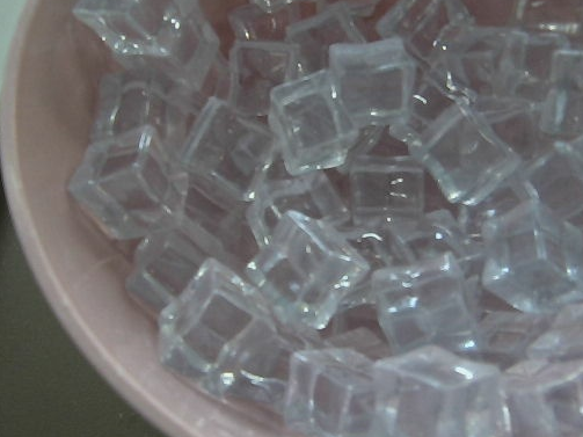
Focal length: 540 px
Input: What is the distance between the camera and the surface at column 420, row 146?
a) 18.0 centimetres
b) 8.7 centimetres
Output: a)
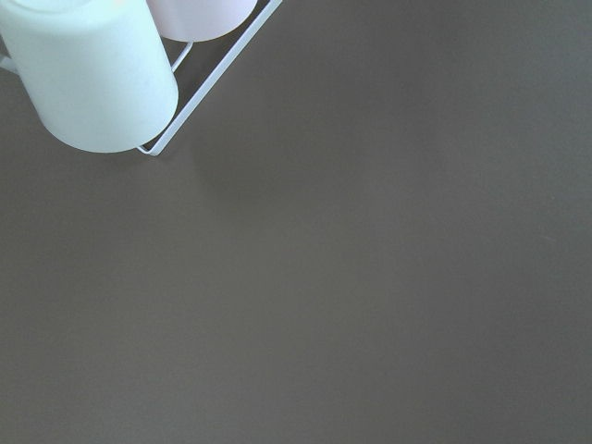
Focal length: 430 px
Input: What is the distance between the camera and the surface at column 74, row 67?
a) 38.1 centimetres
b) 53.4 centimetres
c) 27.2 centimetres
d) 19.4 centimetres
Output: d)
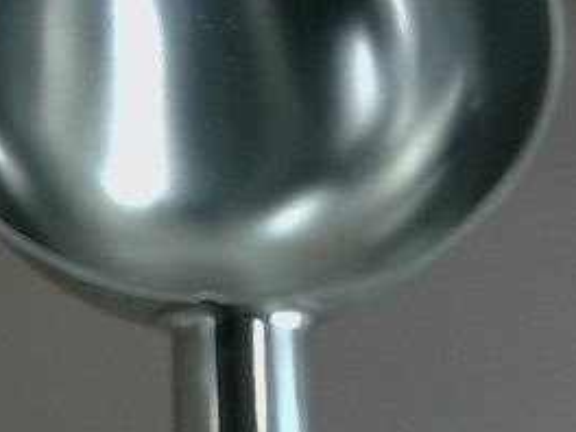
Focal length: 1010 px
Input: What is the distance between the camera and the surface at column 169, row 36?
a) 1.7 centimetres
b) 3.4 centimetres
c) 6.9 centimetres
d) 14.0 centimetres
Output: d)
